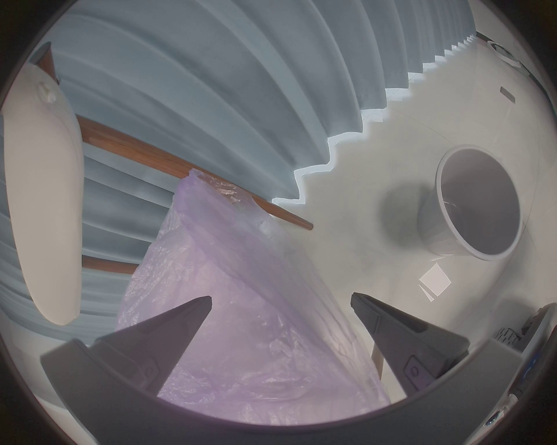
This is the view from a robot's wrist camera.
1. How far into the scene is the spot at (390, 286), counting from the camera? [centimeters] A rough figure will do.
37 centimeters
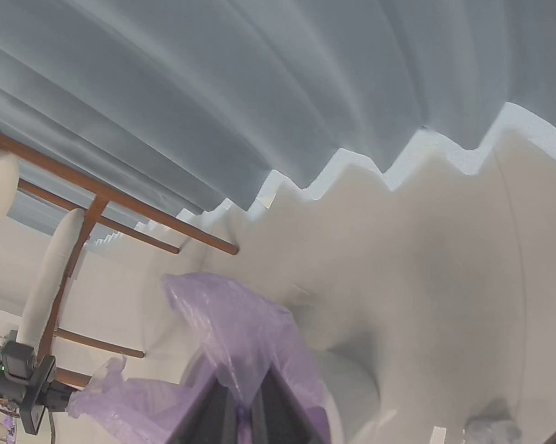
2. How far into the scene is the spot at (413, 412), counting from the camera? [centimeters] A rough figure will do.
27 centimeters
